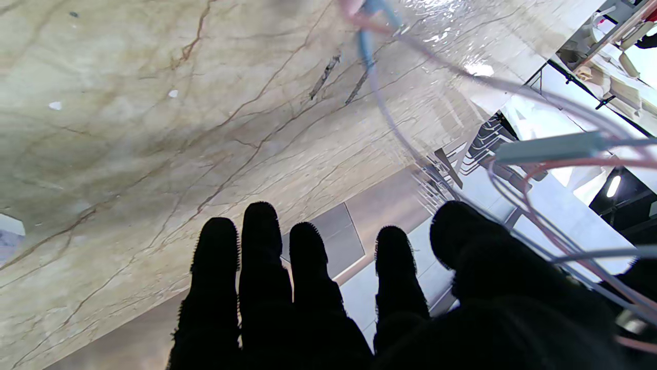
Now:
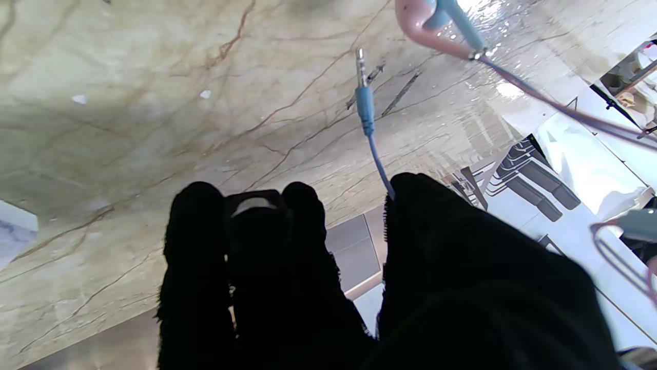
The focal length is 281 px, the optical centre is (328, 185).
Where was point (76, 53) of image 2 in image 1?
[49, 63]
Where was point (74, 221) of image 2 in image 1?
[58, 225]
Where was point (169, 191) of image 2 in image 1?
[148, 190]
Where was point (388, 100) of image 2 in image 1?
[350, 89]
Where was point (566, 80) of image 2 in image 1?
[524, 57]
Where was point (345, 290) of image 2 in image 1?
[333, 276]
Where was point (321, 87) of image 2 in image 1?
[282, 80]
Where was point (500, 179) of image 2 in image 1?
[472, 158]
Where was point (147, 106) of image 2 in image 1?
[119, 108]
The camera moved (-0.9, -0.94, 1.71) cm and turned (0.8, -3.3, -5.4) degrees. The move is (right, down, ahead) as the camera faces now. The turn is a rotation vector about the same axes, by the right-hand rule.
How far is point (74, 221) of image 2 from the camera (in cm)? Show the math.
Same point in image 1: (58, 225)
Lens distortion: small
Corrected for the turn = (58, 225) rotated by (-0.8, 3.3, 5.4) degrees = (85, 203)
Shift in y = 203 - 221 = -18 px
Pixels from centre = 203 - 185 = 18 px
Depth = (focal length * move down - pixels from centre * move ahead) / shift = (281 * (-0.94) - 18 * 1.71) / (-18) = (-264.14 - 30.78) / (-18) = -294.92 / (-18) = 16.4 cm
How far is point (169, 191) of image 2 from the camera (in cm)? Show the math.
Same point in image 1: (148, 190)
Lens distortion: small
Corrected for the turn = (148, 190) rotated by (-0.8, 3.3, 5.4) degrees = (170, 178)
Shift in y = 178 - 191 = -13 px
Pixels from centre = 178 - 185 = -7 px
Depth = (focal length * move down - pixels from centre * move ahead) / shift = (281 * (-0.94) - (-7) * 1.71) / (-13) = (-264.14 - (-11.97)) / (-13) = -252.17 / (-13) = 19.4 cm
